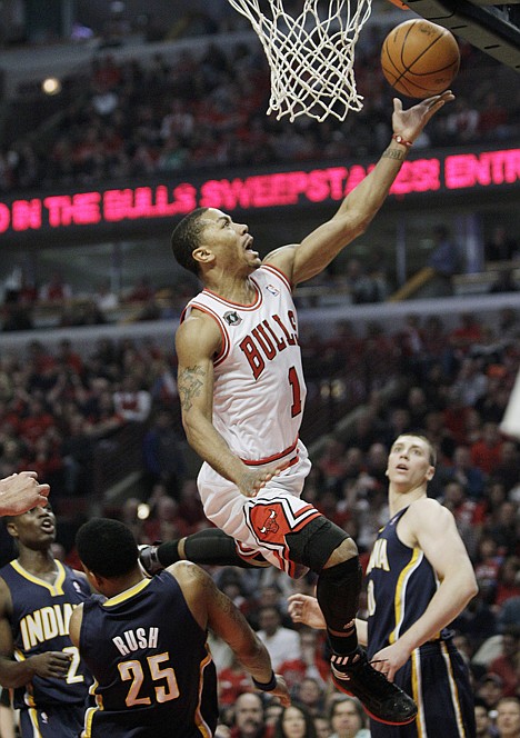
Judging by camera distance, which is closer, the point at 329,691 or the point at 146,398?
the point at 329,691

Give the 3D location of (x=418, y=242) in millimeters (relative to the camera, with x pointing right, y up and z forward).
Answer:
(2776, 2211, 42312)

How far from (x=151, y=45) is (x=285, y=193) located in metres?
13.7

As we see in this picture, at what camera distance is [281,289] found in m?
10.0

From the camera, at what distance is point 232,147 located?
37500 millimetres

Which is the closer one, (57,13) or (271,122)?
(271,122)

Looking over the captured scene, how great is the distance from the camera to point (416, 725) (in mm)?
10477

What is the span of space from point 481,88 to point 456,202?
8.84ft

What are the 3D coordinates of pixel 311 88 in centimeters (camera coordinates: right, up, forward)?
(23, 125, 1077)

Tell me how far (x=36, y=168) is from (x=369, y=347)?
908 cm

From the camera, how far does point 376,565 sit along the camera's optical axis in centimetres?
1098

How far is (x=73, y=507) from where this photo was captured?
3017 centimetres

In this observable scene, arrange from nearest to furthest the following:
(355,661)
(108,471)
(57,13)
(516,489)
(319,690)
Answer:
(355,661) < (319,690) < (516,489) < (108,471) < (57,13)

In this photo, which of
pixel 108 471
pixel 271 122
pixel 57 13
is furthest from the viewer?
pixel 57 13

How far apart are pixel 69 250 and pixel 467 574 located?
3563cm

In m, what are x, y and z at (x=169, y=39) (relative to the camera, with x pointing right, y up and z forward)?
(-1.82, 6.62, 48.50)

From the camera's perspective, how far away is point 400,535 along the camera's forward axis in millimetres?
10852

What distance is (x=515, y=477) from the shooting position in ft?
82.3

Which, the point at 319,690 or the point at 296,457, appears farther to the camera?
the point at 319,690

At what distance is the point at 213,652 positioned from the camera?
20359mm

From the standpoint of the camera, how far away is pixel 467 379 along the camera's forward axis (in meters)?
30.1

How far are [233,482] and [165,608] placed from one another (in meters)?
0.66

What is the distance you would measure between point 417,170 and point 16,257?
14.7m
